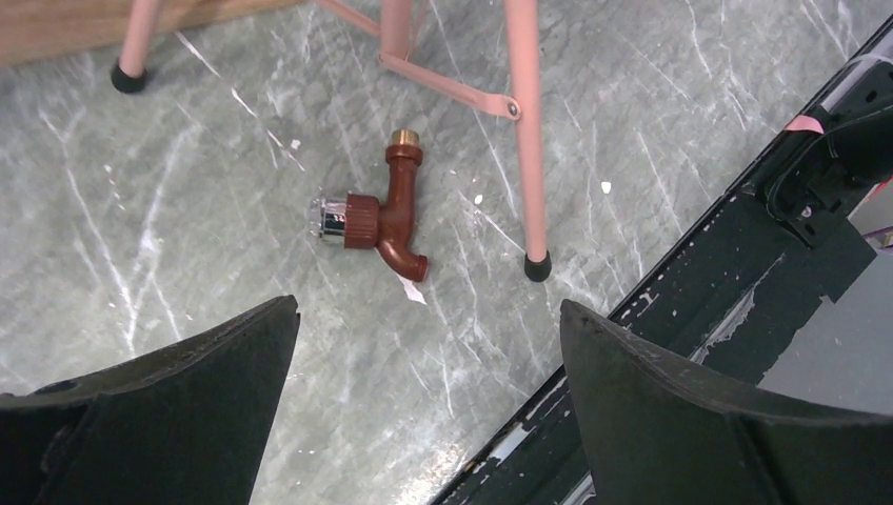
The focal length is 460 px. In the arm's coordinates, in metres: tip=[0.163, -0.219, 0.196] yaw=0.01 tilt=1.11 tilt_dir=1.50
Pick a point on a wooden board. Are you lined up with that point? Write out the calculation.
Wooden board: at (47, 26)
Where the gripper would land if lowered vertically: (396, 333)
Offset right in the image ≈ -0.248 m
Offset up in the image ≈ 0.203 m
Image right, in the arm's axes = (cos(yaw), sin(yaw)) = (cos(0.01), sin(0.01)) = (1.000, 0.010)
Image up, in the arm's axes = (-sin(yaw), cos(yaw)) = (-0.010, 1.000)
Move = offset right × image right + offset up × image up = -0.248 × (1.000, 0.010) + 0.203 × (-0.010, 1.000) = (-0.250, 0.201) m
Goal = tip + move = (0.163, -0.219) + (-0.250, 0.201) = (-0.087, -0.018) m
Distance to move = √((-0.250)² + 0.201²) = 0.321 m
Lined up (within 0.02 m)? 0.321 ≥ 0.02, so no
